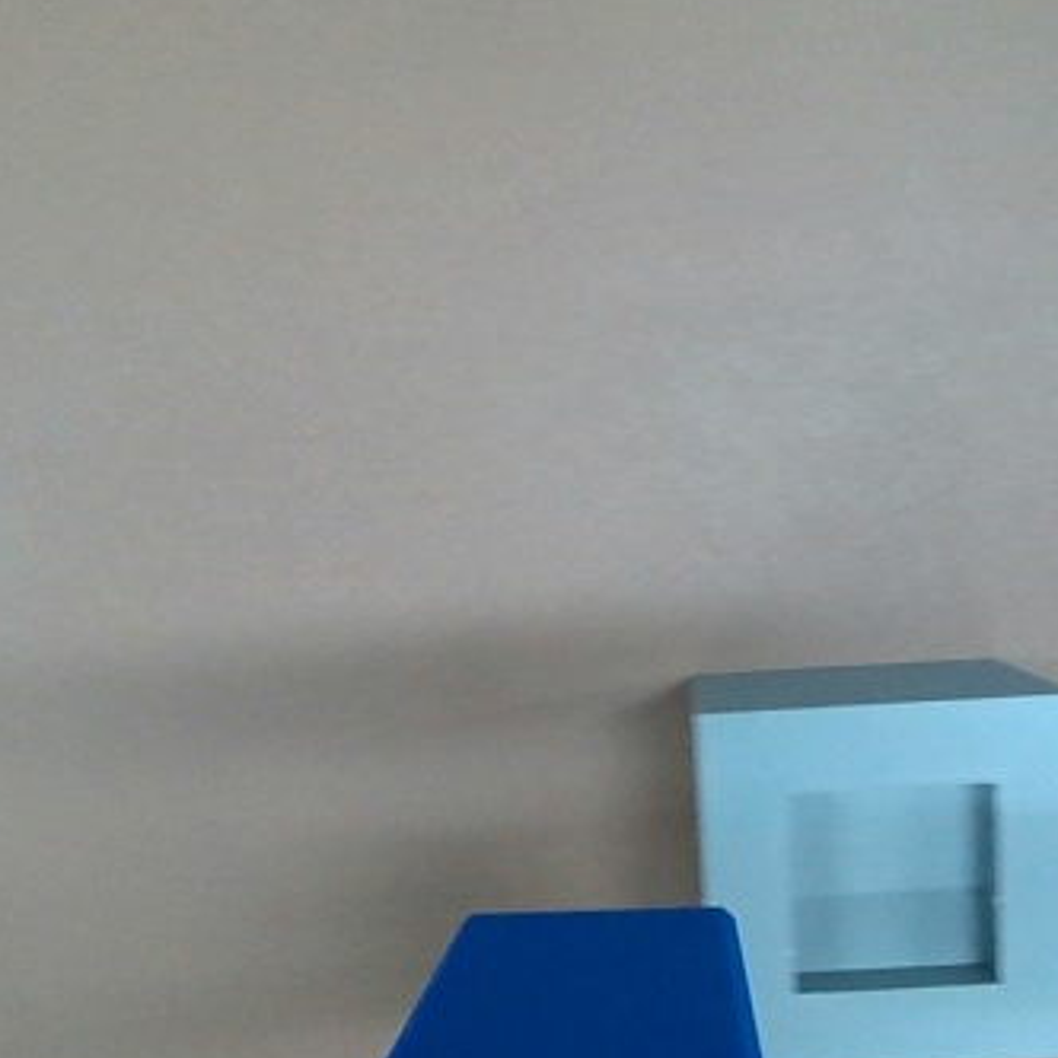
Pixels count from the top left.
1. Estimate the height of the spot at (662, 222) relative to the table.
Its height is 0.0 inches.
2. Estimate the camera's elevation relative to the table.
It's 14.2 inches up.
